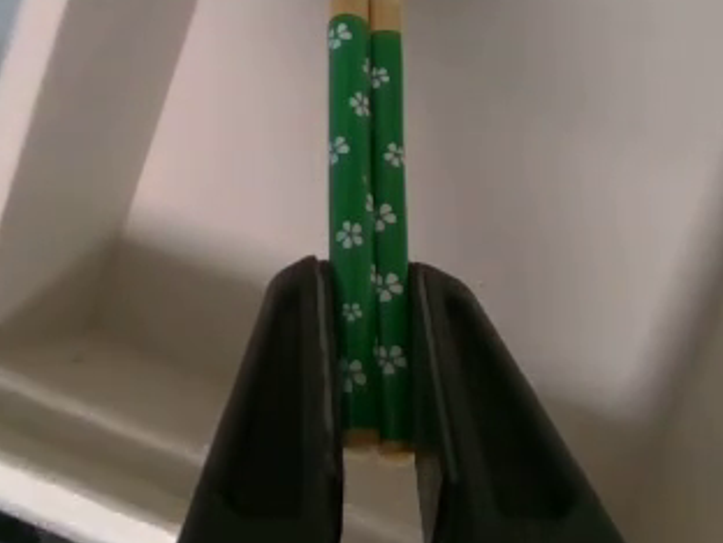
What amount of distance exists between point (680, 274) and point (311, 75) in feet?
0.748

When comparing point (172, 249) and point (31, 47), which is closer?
point (31, 47)

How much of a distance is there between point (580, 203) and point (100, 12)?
260mm

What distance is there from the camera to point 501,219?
1.373ft

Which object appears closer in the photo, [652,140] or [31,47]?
[31,47]

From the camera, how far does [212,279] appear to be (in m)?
0.431

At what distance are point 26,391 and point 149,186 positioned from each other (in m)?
0.155

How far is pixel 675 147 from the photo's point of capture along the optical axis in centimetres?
41.5

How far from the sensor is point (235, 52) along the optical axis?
1.367 ft

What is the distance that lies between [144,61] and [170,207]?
8.7cm

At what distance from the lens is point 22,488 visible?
266 millimetres

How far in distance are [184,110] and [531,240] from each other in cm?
20.5

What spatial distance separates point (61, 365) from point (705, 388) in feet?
1.061

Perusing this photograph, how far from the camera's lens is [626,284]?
1.390 feet

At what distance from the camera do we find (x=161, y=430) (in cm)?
32.3

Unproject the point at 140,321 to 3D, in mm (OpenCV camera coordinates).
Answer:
(-130, 29, 433)

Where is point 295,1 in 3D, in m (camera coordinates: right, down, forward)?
(-0.037, -0.146, 0.415)

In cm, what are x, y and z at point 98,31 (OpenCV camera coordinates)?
(-11.3, -10.2, 31.9)

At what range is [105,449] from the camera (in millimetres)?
304

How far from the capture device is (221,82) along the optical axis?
41.9 centimetres

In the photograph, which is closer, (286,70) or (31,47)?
(31,47)
